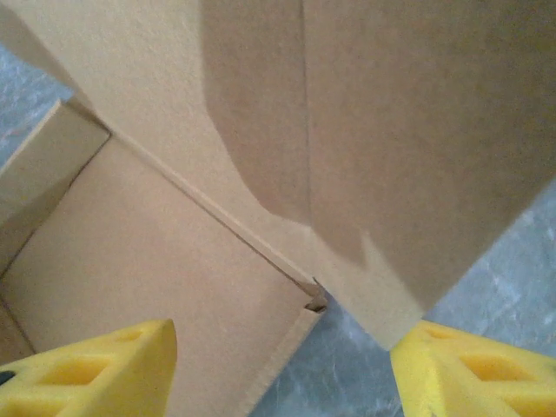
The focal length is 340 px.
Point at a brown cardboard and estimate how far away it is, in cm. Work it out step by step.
Position in the image: (41, 169)
Edge pixels: (5, 164), (55, 203)
Apparent size = √((55 − 5)² + (203 − 164)²) = 63 px
Physical size ≈ 3.9 cm
Distance from the camera = focal length × physical size ÷ apparent size = 340 × 3.9 ÷ 63 = 21.0 cm
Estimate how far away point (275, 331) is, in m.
0.17
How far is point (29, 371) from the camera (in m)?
0.07
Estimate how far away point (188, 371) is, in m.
0.18
